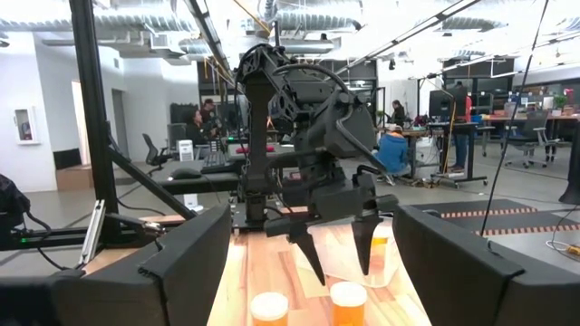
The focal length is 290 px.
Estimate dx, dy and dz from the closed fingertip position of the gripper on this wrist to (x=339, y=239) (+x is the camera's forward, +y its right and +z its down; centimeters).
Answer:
(58.0, 10.8, 15.9)

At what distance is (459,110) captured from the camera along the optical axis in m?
4.013

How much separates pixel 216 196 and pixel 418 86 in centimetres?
507.6

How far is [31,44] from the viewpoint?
13.622 feet

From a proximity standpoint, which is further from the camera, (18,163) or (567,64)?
(567,64)

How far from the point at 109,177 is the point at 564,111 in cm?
626.2

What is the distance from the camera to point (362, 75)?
17.850 ft

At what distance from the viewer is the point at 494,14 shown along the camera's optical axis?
14.115ft

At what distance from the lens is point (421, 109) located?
5.149m

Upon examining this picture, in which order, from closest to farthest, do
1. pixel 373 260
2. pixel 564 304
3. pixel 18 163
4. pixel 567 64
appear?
pixel 564 304, pixel 373 260, pixel 18 163, pixel 567 64

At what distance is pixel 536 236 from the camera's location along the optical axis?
254.9 cm

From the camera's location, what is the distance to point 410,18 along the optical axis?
4099 millimetres

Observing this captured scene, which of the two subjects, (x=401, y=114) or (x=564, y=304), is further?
(x=401, y=114)

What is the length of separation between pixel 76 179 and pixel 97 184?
15.109ft

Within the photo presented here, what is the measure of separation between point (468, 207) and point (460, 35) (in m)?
3.479

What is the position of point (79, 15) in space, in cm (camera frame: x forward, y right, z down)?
(65.3, -47.1, -33.4)

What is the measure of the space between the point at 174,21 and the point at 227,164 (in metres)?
3.613

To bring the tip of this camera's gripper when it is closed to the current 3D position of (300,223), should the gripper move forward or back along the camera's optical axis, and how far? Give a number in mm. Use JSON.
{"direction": "forward", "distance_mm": 272}

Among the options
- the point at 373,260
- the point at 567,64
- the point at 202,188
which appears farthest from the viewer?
the point at 567,64

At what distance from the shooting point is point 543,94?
4.919 m

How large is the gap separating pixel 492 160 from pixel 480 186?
4.893 feet

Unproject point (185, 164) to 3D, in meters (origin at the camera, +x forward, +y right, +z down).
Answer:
(1.348, -0.476, 0.000)

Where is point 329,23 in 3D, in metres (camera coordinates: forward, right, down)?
(4.254, 0.591, -2.044)

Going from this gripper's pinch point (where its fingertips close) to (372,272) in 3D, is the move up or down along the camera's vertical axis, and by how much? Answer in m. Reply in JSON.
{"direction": "down", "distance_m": 0.163}

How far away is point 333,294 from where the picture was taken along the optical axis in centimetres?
38.0

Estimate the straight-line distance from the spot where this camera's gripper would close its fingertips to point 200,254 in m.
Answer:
0.047

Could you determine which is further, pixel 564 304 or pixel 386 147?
pixel 386 147
